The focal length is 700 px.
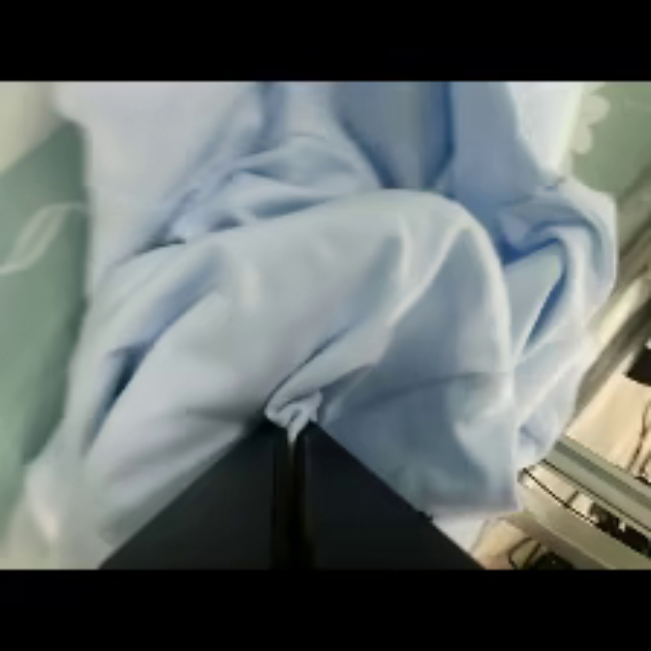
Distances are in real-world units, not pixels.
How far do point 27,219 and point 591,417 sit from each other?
575 millimetres

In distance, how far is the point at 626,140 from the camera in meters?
0.401

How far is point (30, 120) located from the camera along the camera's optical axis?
0.531ft

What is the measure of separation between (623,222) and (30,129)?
1.312 ft

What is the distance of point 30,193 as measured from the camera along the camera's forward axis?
0.170 metres

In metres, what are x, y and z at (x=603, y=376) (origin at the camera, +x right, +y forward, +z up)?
(0.257, 0.600, -0.034)

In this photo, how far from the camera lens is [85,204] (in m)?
0.182

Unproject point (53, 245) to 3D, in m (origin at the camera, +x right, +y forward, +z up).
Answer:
(-0.065, 0.181, 0.024)

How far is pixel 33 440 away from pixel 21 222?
0.069 m

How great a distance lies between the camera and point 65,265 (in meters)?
0.187

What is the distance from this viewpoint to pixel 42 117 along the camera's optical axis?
163 mm

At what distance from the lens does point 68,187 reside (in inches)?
6.91

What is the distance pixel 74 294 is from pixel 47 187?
0.107ft

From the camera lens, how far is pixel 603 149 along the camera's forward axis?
1.266ft

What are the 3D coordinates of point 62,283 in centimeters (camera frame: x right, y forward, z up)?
(-6.5, 18.9, 1.4)

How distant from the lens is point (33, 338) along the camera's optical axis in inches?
7.53

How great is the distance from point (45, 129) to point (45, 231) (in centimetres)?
2.6
